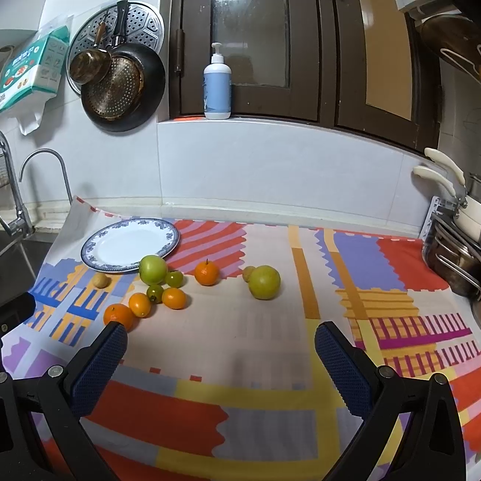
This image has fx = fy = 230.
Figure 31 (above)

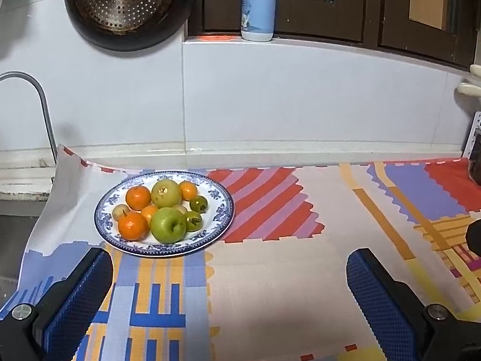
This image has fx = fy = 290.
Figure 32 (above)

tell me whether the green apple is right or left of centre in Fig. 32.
left
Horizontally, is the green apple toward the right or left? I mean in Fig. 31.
left
